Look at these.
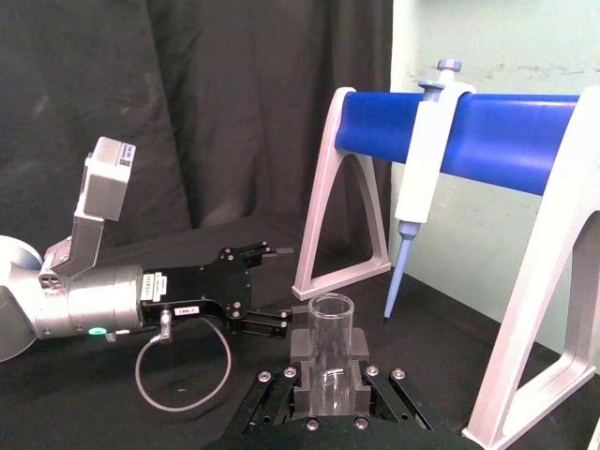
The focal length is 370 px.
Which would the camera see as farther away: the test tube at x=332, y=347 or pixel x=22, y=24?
pixel x=22, y=24
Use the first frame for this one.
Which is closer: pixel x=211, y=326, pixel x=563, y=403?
pixel x=563, y=403
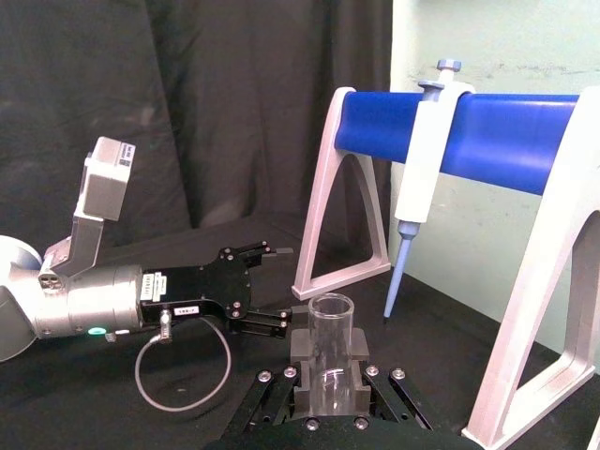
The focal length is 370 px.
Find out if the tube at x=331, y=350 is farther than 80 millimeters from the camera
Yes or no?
yes
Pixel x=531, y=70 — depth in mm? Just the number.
628
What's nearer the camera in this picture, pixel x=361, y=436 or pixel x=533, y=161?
pixel x=361, y=436
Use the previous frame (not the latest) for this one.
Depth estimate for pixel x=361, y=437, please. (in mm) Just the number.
97
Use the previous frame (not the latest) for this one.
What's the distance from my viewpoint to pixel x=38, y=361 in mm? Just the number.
425
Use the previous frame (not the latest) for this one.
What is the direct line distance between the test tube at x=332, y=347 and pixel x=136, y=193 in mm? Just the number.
658
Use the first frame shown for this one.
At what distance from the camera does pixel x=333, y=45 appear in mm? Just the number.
784
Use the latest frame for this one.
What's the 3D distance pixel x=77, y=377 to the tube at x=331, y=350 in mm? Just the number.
381
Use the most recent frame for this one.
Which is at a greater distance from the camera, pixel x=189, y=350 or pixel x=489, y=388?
pixel x=189, y=350
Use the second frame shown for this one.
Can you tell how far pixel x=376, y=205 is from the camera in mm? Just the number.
548
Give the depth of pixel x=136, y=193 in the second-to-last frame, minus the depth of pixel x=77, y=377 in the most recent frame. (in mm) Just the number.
305
